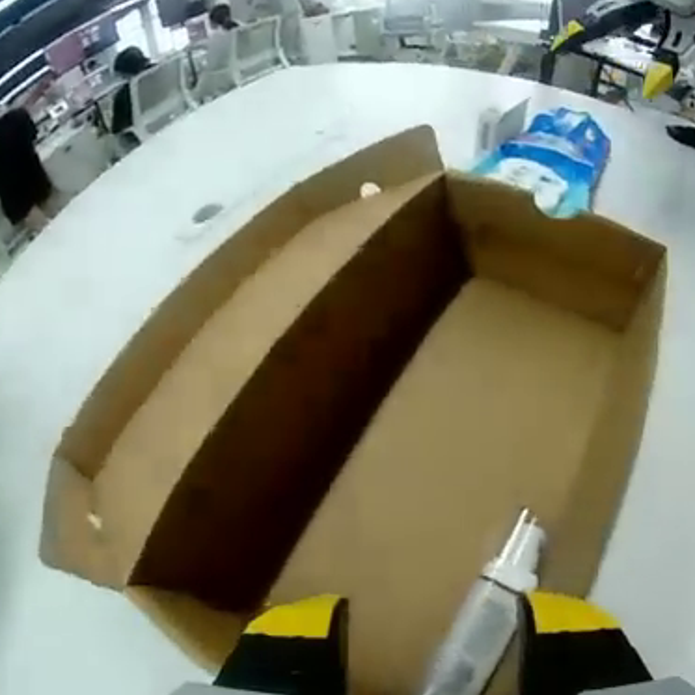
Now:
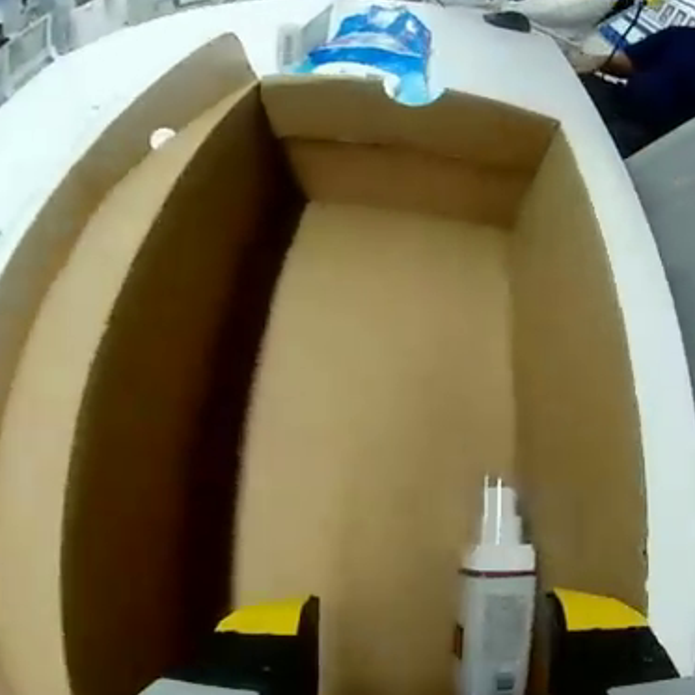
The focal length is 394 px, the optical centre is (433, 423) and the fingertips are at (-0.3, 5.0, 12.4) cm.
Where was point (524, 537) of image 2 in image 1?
[536, 569]
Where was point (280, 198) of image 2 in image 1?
[447, 271]
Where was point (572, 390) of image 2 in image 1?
[605, 463]
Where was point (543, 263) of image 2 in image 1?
[629, 369]
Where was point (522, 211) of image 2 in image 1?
[631, 321]
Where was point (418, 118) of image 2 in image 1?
[560, 229]
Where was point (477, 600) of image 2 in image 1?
[476, 604]
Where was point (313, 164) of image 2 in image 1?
[481, 247]
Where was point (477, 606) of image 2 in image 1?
[474, 608]
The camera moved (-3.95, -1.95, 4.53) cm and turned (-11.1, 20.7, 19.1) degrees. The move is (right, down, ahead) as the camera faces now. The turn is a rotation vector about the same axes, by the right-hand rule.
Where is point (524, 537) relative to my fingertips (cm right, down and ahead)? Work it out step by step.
Match in image 1: (536, 569)
Lens distortion: too large to triangulate
Estimated depth ≈ 16.4 cm
Right of the camera ≈ 4.0 cm
Down from the camera ≈ 5.0 cm
Offset = (right, down, depth) - fingertips = (4.0, 5.0, 16.4) - (-0.3, 5.0, 12.4) = (4.3, 0.0, 4.0) cm
Between the fingers? no
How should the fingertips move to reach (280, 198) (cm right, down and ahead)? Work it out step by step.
Match in image 1: (447, 271)
Lens distortion: too large to triangulate
Estimated depth ≈ 18.3 cm
Right of the camera ≈ -8.6 cm
Down from the camera ≈ -12.6 cm
Offset = (right, down, depth) - fingertips = (-8.6, -12.6, 18.3) - (-0.3, 5.0, 12.4) = (-8.3, -17.6, 5.9) cm
Between the fingers? no
